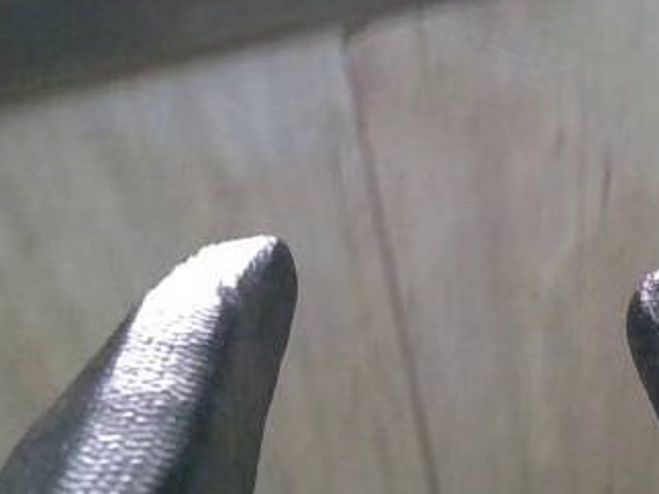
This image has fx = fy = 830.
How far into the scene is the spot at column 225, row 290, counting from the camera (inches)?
3.2

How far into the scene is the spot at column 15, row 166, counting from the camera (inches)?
20.4

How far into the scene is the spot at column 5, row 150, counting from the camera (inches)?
20.1

